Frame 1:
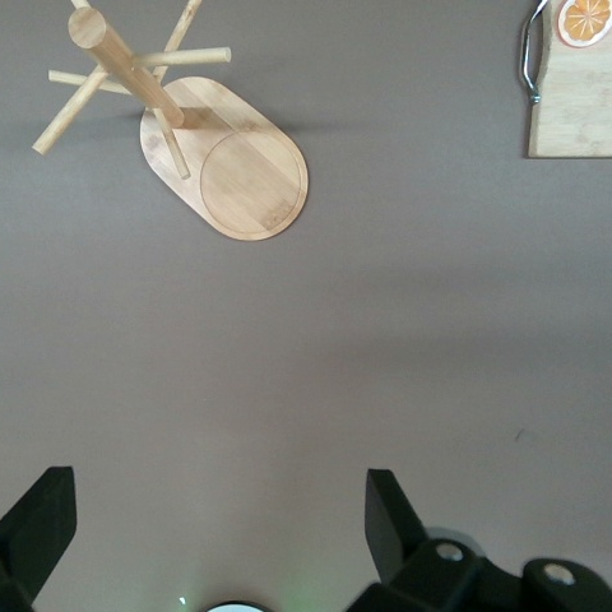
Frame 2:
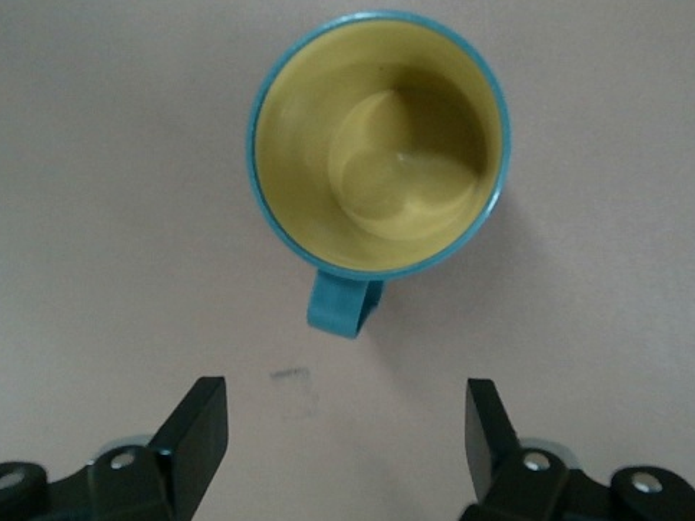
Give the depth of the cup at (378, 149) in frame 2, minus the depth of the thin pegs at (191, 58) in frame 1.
-8.9 centimeters
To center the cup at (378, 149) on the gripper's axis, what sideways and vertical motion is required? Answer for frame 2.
1.0 centimeters to the right, 8.3 centimeters up
